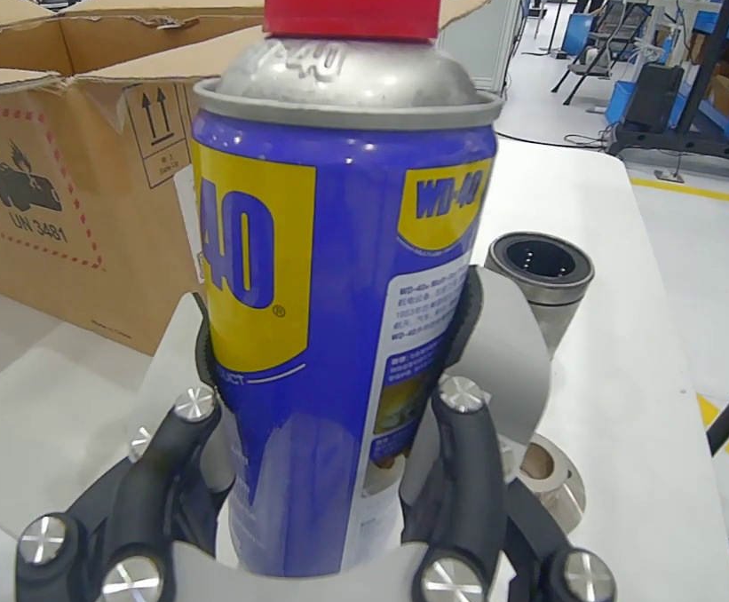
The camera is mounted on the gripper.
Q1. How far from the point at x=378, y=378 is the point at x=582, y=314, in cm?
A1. 26.2 cm

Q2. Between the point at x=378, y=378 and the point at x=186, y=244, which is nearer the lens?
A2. The point at x=378, y=378

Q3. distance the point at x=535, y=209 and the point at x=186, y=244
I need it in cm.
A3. 32.7 cm

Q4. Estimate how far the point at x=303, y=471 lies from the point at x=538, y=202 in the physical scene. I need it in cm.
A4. 40.5 cm

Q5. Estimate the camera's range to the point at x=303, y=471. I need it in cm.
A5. 9.7 cm

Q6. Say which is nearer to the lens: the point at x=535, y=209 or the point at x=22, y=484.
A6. The point at x=22, y=484

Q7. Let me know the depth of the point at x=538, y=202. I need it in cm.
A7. 43.3 cm

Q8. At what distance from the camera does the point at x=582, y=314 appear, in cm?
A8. 30.6 cm

